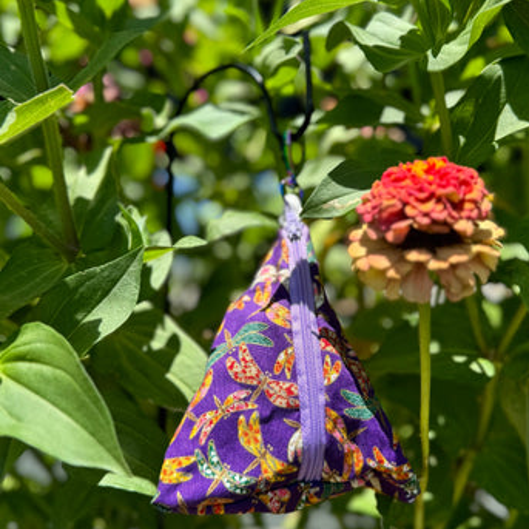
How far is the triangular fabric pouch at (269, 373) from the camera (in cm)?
41.6
